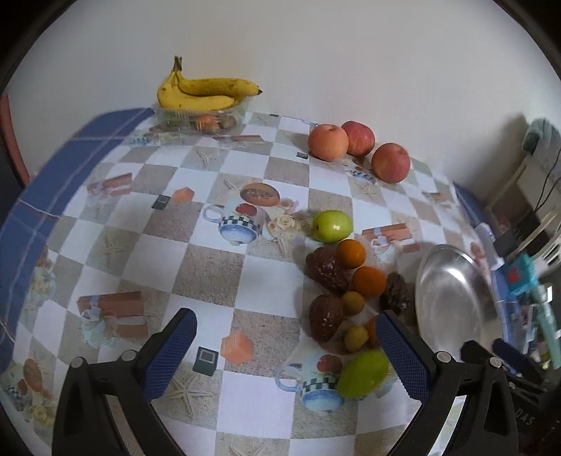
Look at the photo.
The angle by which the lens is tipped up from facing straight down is 38 deg.
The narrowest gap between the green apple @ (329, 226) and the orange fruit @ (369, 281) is 1.7 inches.
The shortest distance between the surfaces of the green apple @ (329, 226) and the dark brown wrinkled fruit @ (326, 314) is 2.7 inches.
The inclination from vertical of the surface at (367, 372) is 82 deg.
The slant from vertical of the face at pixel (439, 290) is 87 deg.
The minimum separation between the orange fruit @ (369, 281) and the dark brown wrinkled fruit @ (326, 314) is 1.2 inches.
